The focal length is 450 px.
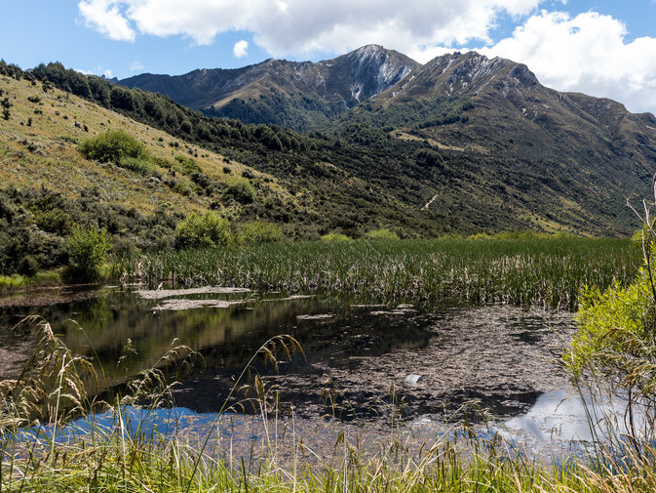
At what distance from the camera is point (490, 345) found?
11244 mm

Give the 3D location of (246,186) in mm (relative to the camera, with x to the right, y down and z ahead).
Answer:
(-10183, -7415, 56872)

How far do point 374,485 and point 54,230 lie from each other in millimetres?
32681

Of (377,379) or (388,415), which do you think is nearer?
(388,415)

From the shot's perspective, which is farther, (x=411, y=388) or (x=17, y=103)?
(x=17, y=103)

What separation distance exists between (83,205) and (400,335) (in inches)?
1360

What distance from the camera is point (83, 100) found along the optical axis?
76.7 meters

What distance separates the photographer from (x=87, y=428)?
6.91m

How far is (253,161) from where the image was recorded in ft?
264

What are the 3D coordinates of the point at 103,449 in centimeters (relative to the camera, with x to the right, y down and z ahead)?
(-151, 137, 310)

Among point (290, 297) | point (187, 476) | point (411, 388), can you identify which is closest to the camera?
point (187, 476)

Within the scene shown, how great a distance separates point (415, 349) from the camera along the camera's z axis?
1122 cm

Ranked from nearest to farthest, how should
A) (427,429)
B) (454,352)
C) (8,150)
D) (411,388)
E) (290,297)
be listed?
(427,429) → (411,388) → (454,352) → (290,297) → (8,150)

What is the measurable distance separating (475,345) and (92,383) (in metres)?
8.67

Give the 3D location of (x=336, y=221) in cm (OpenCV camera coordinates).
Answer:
(114, -316, 5659)

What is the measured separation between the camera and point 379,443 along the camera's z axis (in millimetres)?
5422

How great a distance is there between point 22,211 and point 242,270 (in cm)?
1759

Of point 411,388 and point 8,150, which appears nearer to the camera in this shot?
point 411,388

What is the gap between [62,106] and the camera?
6662 centimetres

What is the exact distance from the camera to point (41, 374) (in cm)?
278

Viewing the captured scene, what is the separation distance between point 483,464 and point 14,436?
3.68 meters

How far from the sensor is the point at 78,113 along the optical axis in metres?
67.3

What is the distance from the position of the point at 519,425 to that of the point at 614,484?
13.1 feet
